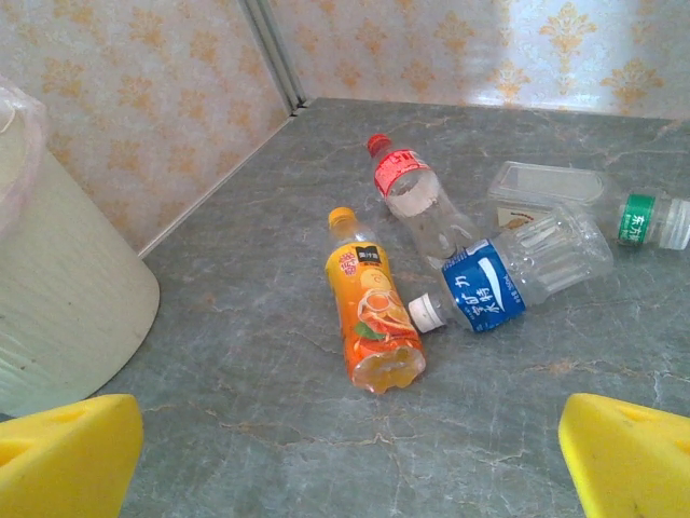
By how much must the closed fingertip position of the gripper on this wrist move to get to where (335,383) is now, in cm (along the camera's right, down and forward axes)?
(-1.2, 7.9, 28.2)

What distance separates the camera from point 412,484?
302 millimetres

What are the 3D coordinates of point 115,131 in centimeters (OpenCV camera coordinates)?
(-34.7, -18.5, 62.1)

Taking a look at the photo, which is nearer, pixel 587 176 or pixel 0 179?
pixel 0 179

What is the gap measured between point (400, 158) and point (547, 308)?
21.8cm

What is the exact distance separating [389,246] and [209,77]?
47.1 centimetres

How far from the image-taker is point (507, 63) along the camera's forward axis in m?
0.545

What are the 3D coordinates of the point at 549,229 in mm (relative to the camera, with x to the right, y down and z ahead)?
(154, -20, 324)

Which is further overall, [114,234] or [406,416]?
[114,234]

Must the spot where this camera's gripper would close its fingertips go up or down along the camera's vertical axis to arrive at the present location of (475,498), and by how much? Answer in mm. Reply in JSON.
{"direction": "down", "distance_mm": 129}

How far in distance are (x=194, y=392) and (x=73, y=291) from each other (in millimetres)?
153

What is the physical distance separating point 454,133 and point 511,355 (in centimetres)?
34.2

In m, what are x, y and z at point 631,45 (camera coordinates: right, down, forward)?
(0.304, -0.226, 0.450)

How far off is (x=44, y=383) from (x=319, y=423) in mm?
295

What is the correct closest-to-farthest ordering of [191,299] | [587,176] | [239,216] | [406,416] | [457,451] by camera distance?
1. [457,451]
2. [406,416]
3. [587,176]
4. [191,299]
5. [239,216]

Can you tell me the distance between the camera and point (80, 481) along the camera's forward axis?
0.073 meters

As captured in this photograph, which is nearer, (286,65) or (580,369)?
(580,369)

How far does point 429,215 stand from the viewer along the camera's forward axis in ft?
1.341

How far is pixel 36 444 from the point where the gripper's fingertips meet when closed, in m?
0.057

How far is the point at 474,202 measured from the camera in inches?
18.69

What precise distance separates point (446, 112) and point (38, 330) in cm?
56.5

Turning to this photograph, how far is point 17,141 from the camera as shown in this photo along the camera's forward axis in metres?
0.339

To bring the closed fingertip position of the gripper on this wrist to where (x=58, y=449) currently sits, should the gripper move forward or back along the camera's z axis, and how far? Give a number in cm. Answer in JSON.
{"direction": "back", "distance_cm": 2.6}

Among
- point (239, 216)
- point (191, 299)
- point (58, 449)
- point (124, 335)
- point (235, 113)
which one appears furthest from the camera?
point (235, 113)

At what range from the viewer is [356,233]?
0.430 m

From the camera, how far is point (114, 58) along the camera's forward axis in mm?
594

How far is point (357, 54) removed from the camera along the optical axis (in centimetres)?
68.4
